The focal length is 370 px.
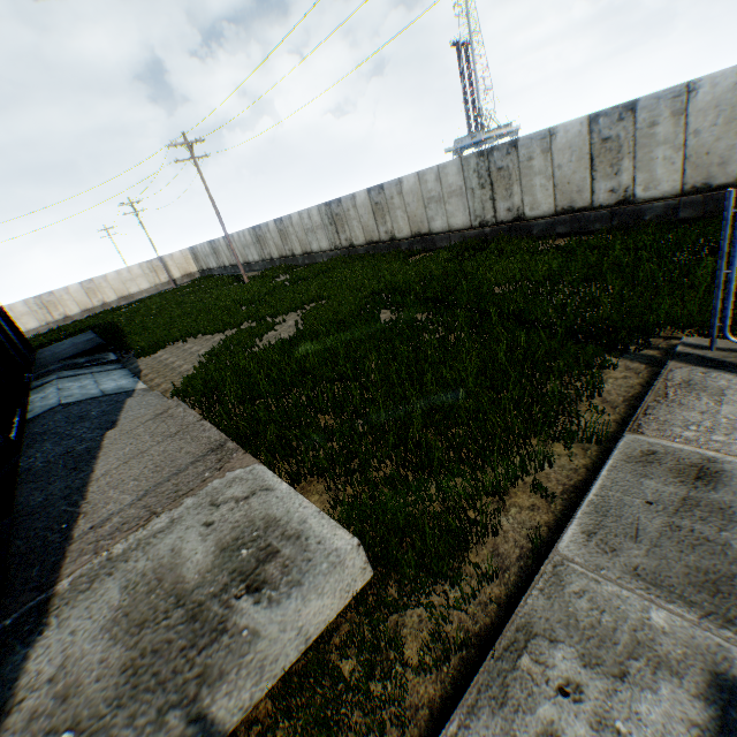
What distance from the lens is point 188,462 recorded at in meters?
5.83

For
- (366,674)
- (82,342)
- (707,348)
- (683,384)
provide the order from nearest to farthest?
1. (366,674)
2. (683,384)
3. (707,348)
4. (82,342)

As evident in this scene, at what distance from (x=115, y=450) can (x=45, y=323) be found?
42.4m

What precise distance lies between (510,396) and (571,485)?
1730mm

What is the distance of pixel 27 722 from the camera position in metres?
2.94

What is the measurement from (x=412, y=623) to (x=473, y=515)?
4.44ft

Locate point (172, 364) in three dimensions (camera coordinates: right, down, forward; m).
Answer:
(-7.42, -0.15, 13.92)

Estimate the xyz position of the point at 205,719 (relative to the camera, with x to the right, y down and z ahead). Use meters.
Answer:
(-1.23, 2.64, 2.78)

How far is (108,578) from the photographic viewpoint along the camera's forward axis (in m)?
4.08

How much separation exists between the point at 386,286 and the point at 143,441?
989 centimetres

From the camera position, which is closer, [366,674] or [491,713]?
[491,713]

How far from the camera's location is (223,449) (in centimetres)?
586

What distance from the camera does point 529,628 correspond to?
2.98m

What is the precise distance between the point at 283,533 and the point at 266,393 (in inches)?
197

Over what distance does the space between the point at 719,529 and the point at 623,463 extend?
0.98 metres

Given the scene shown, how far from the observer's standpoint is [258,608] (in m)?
3.25

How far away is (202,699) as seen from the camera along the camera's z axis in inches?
108

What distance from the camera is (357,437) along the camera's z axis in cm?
570

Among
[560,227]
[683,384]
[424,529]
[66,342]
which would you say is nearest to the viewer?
[424,529]

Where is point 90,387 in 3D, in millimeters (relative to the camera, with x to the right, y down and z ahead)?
(-9487, 648, 12570)

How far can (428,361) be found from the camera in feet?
22.7

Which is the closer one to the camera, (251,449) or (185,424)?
(251,449)
